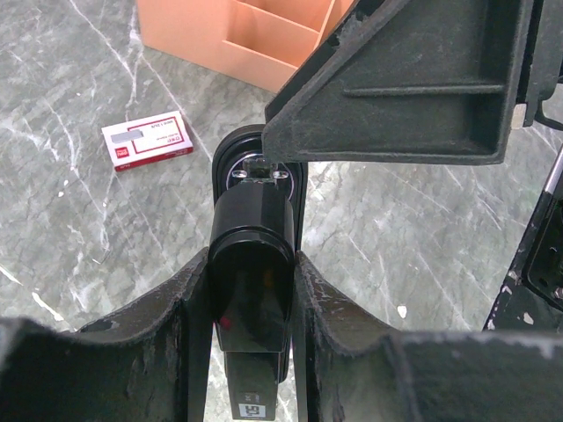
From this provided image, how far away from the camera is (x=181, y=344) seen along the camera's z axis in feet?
0.293

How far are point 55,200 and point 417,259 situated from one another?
318 mm

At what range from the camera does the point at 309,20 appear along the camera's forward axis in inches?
14.17

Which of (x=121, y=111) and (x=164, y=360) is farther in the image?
(x=121, y=111)

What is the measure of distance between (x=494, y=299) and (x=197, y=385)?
338 mm

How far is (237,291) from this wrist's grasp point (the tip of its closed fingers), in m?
0.031

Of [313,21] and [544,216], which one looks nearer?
[313,21]

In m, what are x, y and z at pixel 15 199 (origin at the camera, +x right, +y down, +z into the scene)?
(-0.211, -0.009, 0.292)

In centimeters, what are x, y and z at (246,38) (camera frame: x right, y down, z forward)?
(-3.3, -16.1, 35.3)

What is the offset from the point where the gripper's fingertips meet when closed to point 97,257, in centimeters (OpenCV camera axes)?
(-13.4, 1.8, 14.3)

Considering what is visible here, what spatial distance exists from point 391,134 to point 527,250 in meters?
0.335

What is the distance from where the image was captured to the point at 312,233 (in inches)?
13.43

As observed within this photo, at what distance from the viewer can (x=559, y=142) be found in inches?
17.81

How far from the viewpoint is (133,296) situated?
0.945 feet

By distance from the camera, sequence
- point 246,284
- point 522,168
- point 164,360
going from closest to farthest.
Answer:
1. point 164,360
2. point 246,284
3. point 522,168

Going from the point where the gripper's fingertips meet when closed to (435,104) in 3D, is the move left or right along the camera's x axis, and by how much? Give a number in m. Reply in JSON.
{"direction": "right", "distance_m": 0.063}

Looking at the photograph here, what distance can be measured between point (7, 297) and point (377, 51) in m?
0.295

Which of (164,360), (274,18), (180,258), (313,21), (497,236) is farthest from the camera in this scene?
(497,236)

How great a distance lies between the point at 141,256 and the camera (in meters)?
0.300

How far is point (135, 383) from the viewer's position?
0.197 ft

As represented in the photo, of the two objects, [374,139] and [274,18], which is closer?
[374,139]

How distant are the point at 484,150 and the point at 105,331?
0.123 m

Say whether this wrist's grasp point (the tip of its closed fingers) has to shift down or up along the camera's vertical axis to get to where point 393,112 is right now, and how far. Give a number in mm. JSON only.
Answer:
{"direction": "up", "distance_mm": 52}

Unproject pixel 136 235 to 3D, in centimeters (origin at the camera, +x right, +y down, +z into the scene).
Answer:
(-11.8, 2.0, 30.5)

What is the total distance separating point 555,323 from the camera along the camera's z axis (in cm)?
36.4

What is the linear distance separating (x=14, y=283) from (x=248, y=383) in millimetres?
217

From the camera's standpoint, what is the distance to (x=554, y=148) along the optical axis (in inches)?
17.61
